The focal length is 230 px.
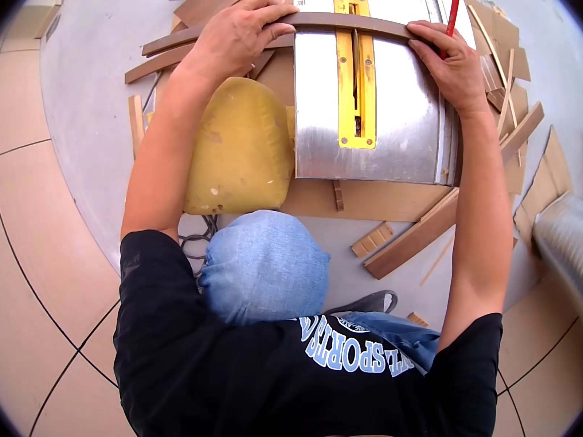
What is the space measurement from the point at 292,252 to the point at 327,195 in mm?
380

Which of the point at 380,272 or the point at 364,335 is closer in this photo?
the point at 364,335

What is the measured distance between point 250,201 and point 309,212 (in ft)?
0.833

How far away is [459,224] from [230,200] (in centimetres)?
35.5

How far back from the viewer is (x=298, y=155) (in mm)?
285

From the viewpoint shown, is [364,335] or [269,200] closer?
[364,335]

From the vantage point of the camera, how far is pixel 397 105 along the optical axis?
25.3 cm

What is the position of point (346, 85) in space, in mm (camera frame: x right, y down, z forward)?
(69, -170, 246)

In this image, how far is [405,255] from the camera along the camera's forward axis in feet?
2.019

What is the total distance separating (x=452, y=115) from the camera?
0.245 meters

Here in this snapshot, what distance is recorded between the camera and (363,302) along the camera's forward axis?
0.677m

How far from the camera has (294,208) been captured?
0.597m

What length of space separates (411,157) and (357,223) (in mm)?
349

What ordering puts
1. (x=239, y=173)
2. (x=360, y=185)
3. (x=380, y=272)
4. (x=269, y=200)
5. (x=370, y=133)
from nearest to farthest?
(x=370, y=133) → (x=239, y=173) → (x=269, y=200) → (x=360, y=185) → (x=380, y=272)

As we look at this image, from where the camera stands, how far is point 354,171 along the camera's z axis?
11.34 inches

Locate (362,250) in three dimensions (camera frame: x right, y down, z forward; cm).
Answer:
(20.6, 9.2, 62.8)

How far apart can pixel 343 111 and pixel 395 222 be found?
17.41 inches

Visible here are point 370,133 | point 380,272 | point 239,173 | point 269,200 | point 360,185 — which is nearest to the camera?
point 370,133

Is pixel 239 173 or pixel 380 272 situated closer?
pixel 239 173

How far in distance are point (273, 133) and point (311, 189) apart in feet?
0.817

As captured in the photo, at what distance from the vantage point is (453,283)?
0.263 metres

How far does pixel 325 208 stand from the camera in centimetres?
58.5

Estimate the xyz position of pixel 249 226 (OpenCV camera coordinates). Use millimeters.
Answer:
(-44, 9, 235)
